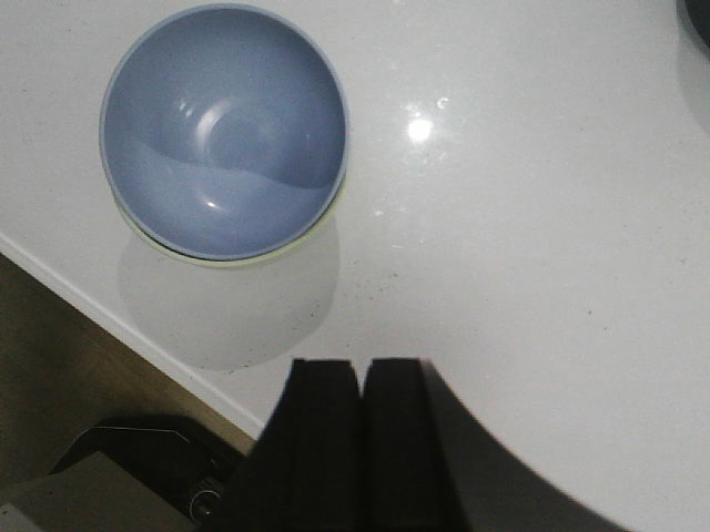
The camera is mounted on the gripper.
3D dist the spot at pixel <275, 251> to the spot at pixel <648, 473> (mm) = 239
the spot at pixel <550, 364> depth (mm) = 325
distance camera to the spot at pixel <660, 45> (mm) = 399
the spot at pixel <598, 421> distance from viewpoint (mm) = 314
